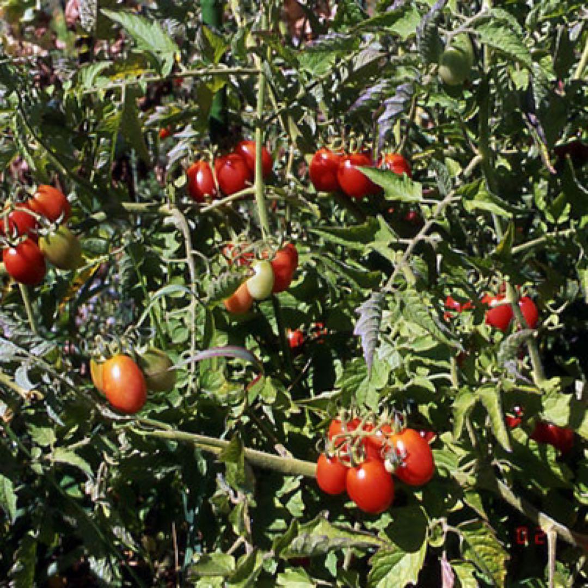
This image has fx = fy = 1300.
What's the actual width across the cluster of tomatoes at (x=373, y=462) (millimetres)?
Answer:
Roughly 90 millimetres
What would you say the width of the small red cherry tomato at (x=370, y=487) is (millimetres)?
Answer:
Roughly 40 millimetres
how far apart the ripening tomato at (x=124, y=384) and the green stem at (x=259, y=142)
Use millimetres.
Answer:
Roughly 286 millimetres
how far away is the cluster of tomatoes at (x=373, y=462) from the small red cherry tomato at (x=370, y=487)
Use millimetres.
Answer:
Roughly 20 millimetres
How wide is the ripening tomato at (x=124, y=384) where the fingers would close on it (millimetres)?
Answer:
Roughly 32 millimetres
Say which is nearer to the lens: the green tomato at (x=457, y=61) or the green stem at (x=259, y=142).
Answer:
The green tomato
